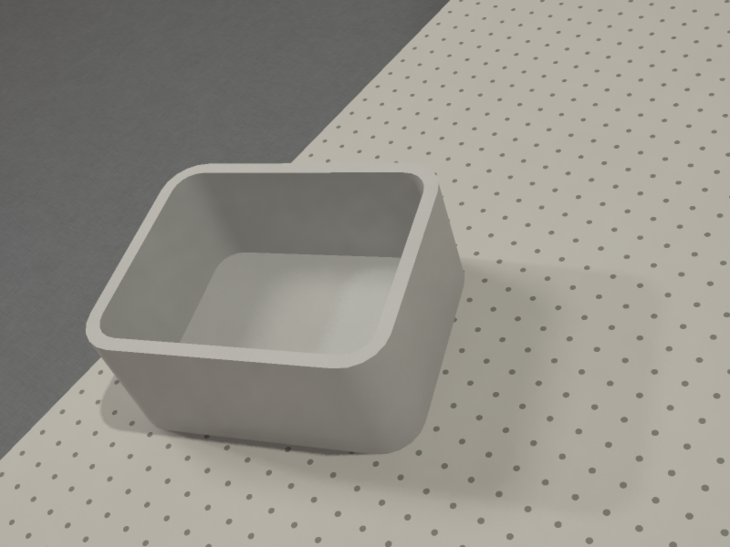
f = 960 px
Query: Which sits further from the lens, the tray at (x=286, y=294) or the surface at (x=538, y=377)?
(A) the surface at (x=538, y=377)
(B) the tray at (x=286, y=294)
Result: B
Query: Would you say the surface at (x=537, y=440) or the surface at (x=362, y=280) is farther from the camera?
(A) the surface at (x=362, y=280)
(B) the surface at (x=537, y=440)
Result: A
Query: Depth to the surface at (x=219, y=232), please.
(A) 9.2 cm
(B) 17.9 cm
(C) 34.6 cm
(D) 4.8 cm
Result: C
